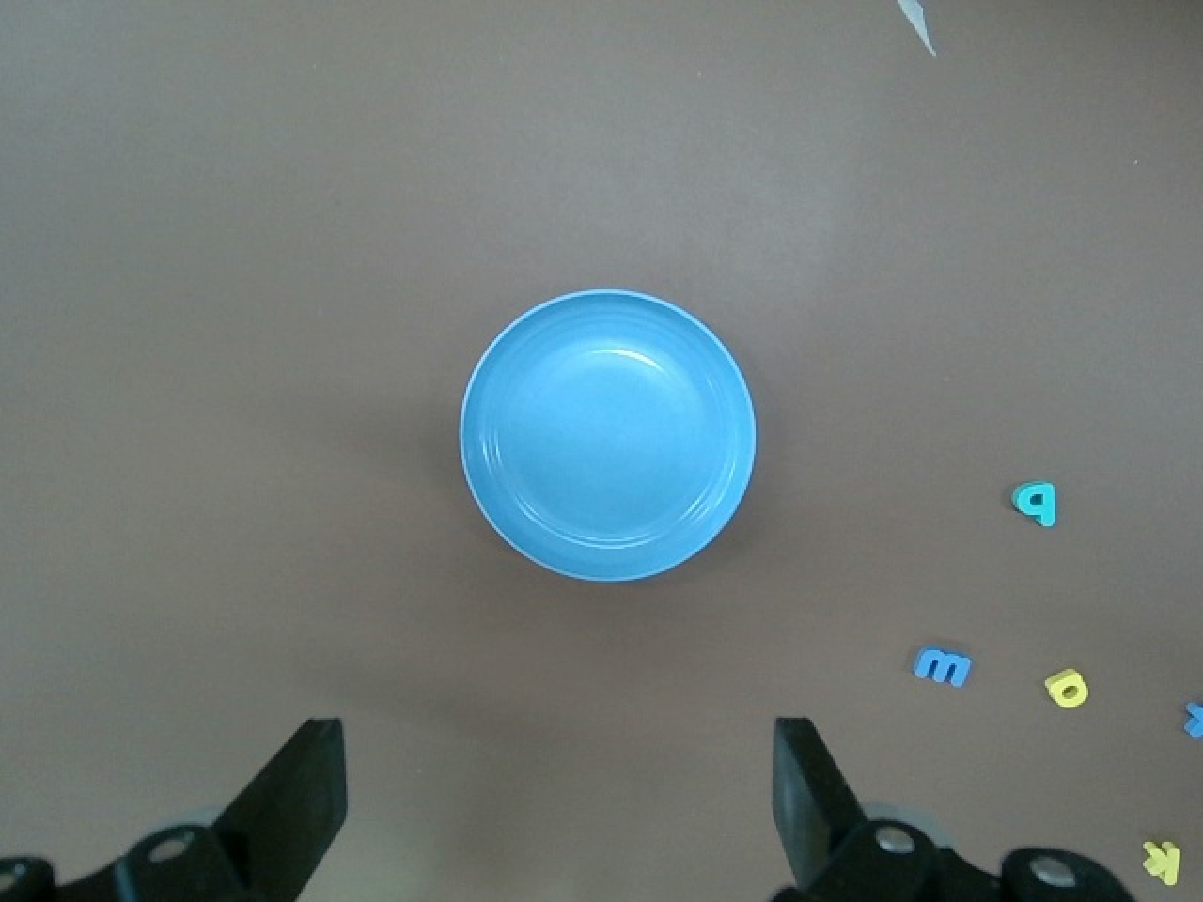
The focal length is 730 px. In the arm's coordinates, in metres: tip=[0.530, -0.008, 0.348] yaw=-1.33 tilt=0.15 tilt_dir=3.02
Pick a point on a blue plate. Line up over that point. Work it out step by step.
Blue plate: at (608, 421)
Going straight down, the gripper lands at: (618, 435)
Error right in the image ≈ -0.007 m
Error up in the image ≈ 0.010 m
Image right, in the arm's axes = (cos(yaw), sin(yaw)) = (cos(-1.33), sin(-1.33)) = (0.238, -0.971)
Image up, in the arm's axes = (-sin(yaw), cos(yaw)) = (0.971, 0.238)
Move = error right × image right + error up × image up = -0.007 × (0.238, -0.971) + 0.010 × (0.971, 0.238) = (0.008, 0.009) m
New position = tip + move = (0.530, -0.008) + (0.008, 0.009) = (0.538, 0.001) m
Distance to move = √(0.008² + 0.009²) = 0.012 m
Lined up already (within 0.02 m)? 0.012 < 0.02, so yes
